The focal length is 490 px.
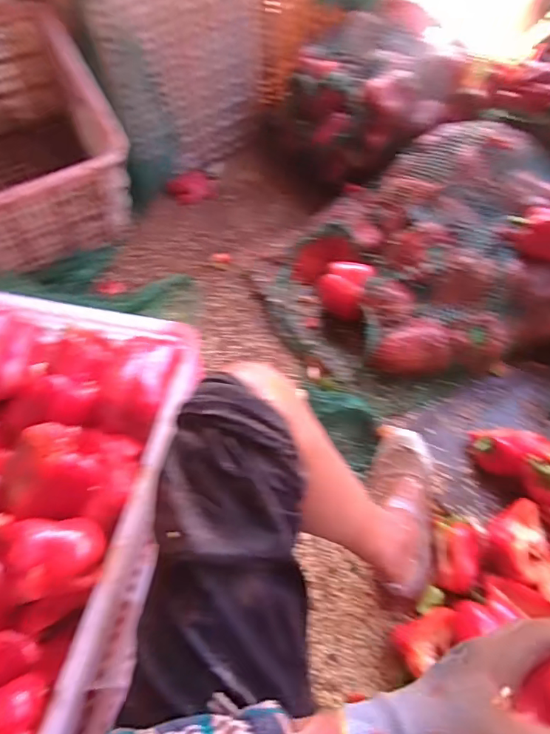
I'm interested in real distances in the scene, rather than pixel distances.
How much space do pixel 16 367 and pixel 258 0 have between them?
0.936 meters

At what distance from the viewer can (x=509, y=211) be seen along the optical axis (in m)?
0.794

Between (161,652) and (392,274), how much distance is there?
66.6cm

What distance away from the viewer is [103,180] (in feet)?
2.929

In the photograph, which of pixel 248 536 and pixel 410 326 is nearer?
pixel 248 536

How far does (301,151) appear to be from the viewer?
1175mm

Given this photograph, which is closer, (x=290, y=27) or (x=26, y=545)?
(x=26, y=545)

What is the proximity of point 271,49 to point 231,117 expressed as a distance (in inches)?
6.80

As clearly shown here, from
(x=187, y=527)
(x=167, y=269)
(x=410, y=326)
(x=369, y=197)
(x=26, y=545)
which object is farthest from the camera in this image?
(x=167, y=269)

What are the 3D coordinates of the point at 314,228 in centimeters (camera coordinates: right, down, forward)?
(8.1, -28.4, 100.1)

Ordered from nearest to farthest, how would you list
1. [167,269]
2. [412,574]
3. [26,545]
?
[26,545]
[412,574]
[167,269]

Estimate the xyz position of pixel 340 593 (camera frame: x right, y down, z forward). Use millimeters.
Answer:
(94, 324, 702)

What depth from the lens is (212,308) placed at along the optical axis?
992 millimetres

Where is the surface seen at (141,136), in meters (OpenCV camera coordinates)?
(-0.294, -0.507, 1.077)

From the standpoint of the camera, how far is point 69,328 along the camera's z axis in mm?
627

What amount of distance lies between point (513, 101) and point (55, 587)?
0.996 m

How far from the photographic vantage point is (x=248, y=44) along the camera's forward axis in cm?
109.4

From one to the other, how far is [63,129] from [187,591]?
1.051 m

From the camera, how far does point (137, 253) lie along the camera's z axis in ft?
3.600

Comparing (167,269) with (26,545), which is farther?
(167,269)

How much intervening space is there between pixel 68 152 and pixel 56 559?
0.964m

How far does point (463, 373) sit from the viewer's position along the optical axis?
0.821 metres

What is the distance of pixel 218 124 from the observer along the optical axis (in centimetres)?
119.1
